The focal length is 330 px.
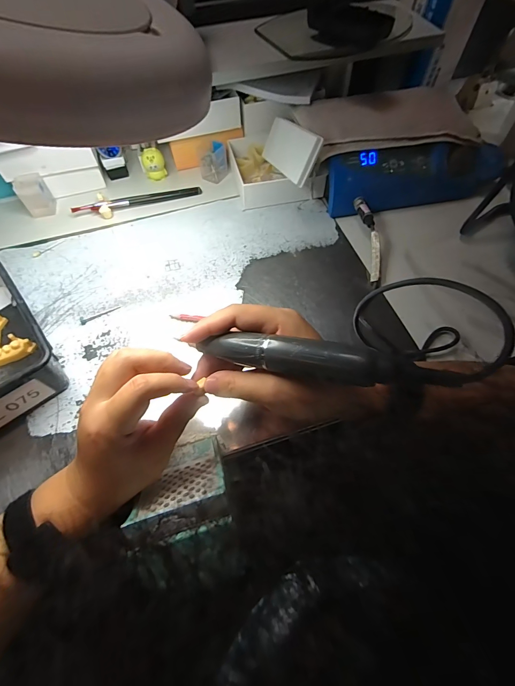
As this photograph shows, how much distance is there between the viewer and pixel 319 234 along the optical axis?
0.466 meters

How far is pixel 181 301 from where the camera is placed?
1.345ft

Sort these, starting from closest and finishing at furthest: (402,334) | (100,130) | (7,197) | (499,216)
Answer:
(100,130) < (402,334) < (499,216) < (7,197)

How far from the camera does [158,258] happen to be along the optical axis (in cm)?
44.9

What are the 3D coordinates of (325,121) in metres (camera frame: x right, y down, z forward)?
(0.096, -0.314, 0.463)

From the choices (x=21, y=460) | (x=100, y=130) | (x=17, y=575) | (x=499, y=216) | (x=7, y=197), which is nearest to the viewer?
(x=100, y=130)

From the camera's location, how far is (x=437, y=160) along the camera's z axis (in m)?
0.458

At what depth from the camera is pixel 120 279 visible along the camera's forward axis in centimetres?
43.3

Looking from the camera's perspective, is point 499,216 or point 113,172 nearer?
point 499,216

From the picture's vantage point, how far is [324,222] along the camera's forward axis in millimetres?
480

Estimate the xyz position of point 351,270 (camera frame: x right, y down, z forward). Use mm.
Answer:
(125, -96, 435)

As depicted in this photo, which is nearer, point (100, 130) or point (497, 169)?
point (100, 130)

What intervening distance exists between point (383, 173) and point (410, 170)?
42 mm

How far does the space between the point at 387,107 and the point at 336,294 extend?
0.967 ft

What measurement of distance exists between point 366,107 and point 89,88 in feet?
1.511

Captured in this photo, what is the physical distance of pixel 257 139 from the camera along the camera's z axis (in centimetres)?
52.9

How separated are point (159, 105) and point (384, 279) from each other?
0.341 metres

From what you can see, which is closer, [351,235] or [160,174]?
[351,235]

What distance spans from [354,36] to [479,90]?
29.9 cm

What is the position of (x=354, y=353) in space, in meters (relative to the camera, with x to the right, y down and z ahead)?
(0.062, 0.007, 0.209)

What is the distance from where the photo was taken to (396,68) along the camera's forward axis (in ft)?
1.880

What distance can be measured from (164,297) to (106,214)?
18.9 cm

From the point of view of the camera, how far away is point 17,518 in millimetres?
249
